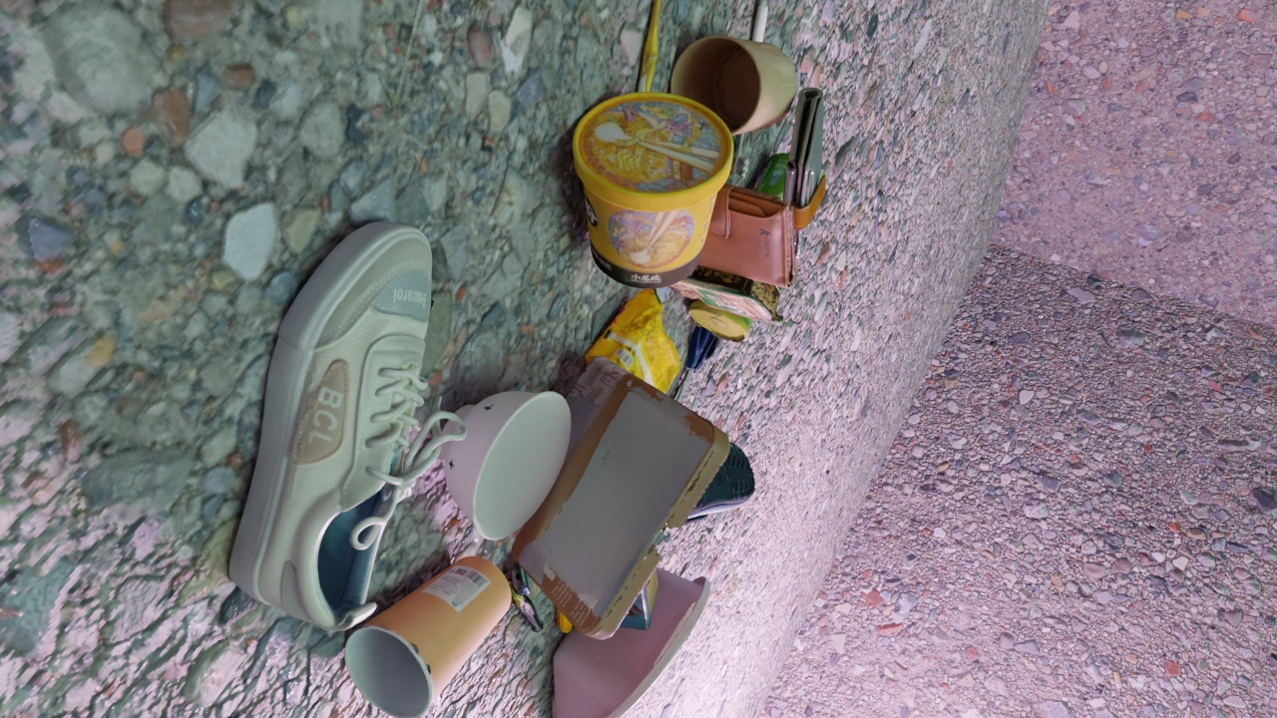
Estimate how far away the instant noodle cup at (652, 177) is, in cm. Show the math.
Opposite edges: (651, 91), (651, 288)
Actual span across the line of sight ≈ 15.4 cm
Span in pixels = 288 − 91 = 197 px
Focal length ≈ 920 px
Depth = focal length × actual span / span in pixels = 920 × 15.4 / 197 = 71.9 cm
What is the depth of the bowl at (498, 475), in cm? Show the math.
Opposite edges: (506, 391), (506, 538)
Actual span across the line of sight ≈ 11.0 cm
Span in pixels = 538 − 391 = 147 px
Depth = focal length × actual span / span in pixels = 920 × 11.0 / 147 = 68.8 cm
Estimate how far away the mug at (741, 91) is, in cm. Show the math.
Opposite edges: (670, 84), (797, 84)
Actual span across the line of sight ≈ 11.4 cm
Span in pixels = 797 − 670 = 127 px
Depth = focal length × actual span / span in pixels = 920 × 11.4 / 127 = 82.6 cm
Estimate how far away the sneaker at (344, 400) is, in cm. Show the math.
Opposite edges: (400, 223), (321, 629)
Actual span across the line of sight ≈ 23.9 cm
Span in pixels = √((400 − 321)² + (629 − 223)²) = 414 px
Depth = focal length × actual span / span in pixels = 920 × 23.9 / 414 = 53.1 cm
